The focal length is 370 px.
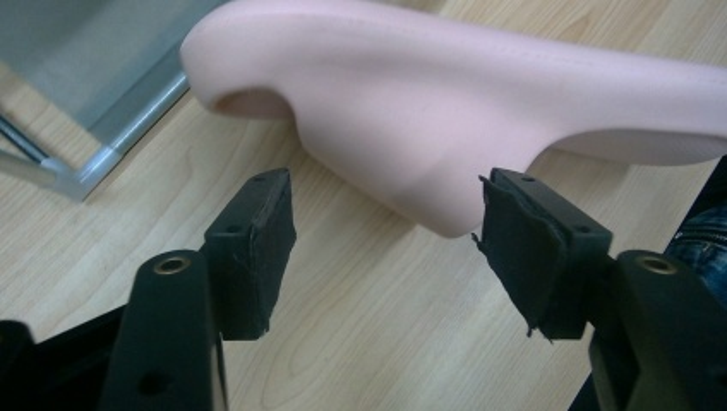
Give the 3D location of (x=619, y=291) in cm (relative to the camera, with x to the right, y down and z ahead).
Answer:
(4.7, 1.6, 6.8)

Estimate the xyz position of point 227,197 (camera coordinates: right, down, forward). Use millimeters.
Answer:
(-79, -5, 215)

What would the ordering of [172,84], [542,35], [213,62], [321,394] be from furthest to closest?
[542,35] > [172,84] > [321,394] > [213,62]

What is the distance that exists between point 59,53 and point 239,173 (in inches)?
5.38

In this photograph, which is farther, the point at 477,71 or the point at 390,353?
the point at 390,353

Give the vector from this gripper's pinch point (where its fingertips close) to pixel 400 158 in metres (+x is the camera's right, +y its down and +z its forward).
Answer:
(0.009, -0.013, 0.035)

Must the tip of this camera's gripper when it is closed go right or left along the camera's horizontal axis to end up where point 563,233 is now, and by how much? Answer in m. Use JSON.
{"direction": "right", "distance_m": 0.037}

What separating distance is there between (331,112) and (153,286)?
88mm

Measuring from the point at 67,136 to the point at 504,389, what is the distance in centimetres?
28.9

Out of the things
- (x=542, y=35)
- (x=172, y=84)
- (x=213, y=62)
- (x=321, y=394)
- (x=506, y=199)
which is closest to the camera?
(x=506, y=199)

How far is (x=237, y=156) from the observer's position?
22.0 centimetres

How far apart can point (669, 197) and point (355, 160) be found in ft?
0.691

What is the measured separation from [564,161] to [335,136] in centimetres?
16.3

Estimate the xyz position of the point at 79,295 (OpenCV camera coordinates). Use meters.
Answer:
(-0.155, 0.049, 0.201)

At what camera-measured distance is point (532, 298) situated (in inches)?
3.34

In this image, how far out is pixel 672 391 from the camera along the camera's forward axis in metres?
0.049

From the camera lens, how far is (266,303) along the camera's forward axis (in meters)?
0.084

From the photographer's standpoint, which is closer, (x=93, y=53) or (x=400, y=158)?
(x=400, y=158)

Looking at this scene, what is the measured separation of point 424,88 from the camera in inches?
5.26

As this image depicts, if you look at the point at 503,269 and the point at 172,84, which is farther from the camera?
the point at 172,84

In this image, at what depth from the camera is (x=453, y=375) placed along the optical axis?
20.3 cm

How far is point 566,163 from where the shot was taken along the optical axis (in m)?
0.229

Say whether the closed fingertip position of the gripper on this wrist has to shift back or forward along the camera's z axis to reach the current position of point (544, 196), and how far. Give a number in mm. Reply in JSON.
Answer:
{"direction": "back", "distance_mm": 17}

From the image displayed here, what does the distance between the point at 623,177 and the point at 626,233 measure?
0.035 meters

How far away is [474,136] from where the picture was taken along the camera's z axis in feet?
0.465

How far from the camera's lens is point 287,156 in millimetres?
222

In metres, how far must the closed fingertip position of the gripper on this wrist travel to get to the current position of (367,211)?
0.110
